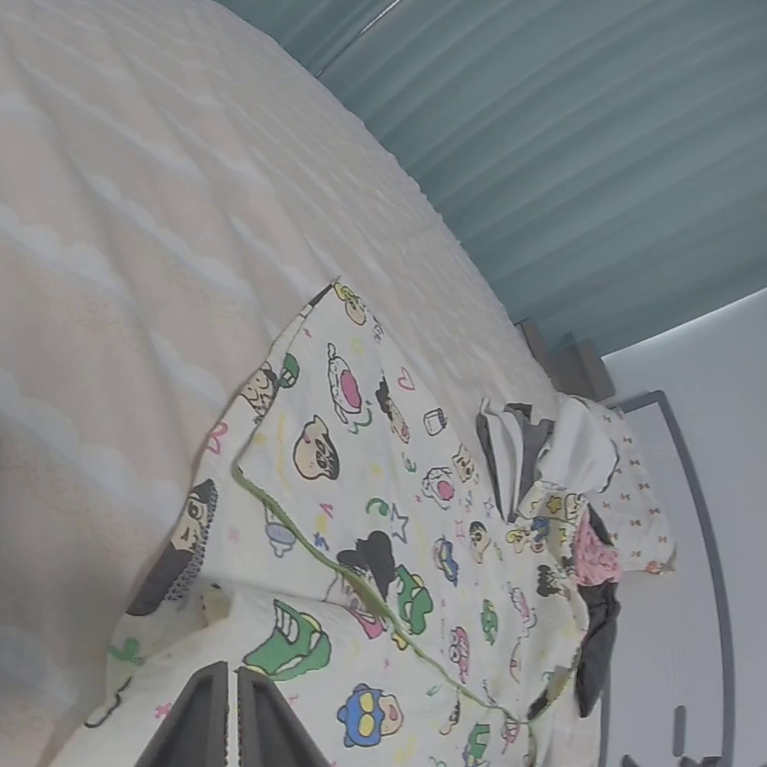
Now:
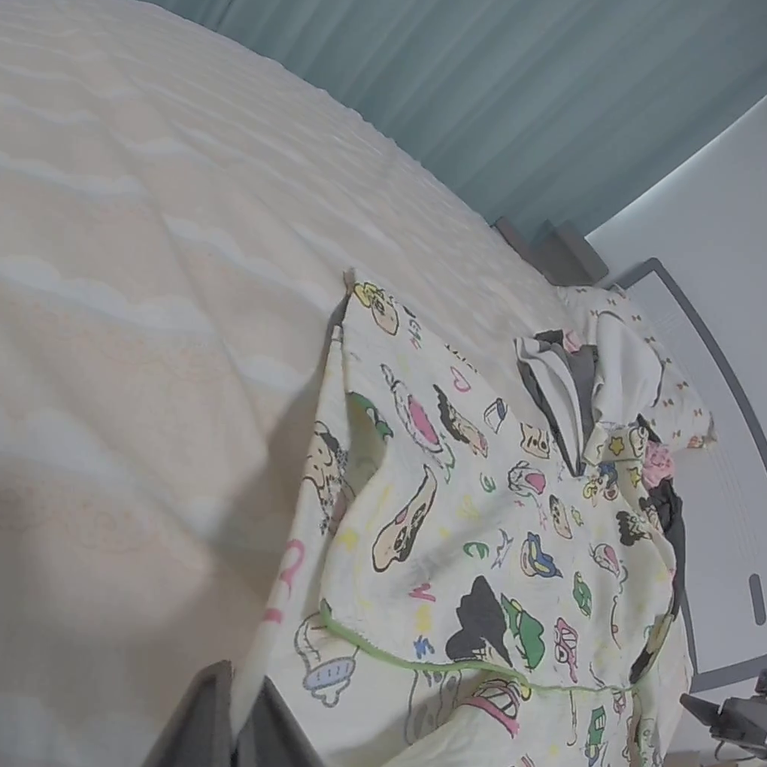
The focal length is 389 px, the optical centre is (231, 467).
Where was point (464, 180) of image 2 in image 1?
[500, 272]
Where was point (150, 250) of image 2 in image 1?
[187, 207]
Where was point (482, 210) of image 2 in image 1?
[510, 305]
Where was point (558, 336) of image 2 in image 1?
[526, 408]
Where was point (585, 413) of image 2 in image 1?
[526, 471]
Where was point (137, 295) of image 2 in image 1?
[168, 227]
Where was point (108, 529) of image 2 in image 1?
[101, 324]
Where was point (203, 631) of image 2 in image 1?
[133, 401]
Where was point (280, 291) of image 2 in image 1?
[268, 264]
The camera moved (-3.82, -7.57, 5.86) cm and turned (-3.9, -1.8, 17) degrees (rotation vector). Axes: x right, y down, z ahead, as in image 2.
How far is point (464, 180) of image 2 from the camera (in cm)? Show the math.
Match in image 1: (500, 272)
Lens distortion: too large to triangulate
Depth by eye ≈ 106.6 cm
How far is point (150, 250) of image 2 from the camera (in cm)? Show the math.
Match in image 1: (187, 207)
Lens distortion: too large to triangulate
Depth by eye ≈ 16.5 cm
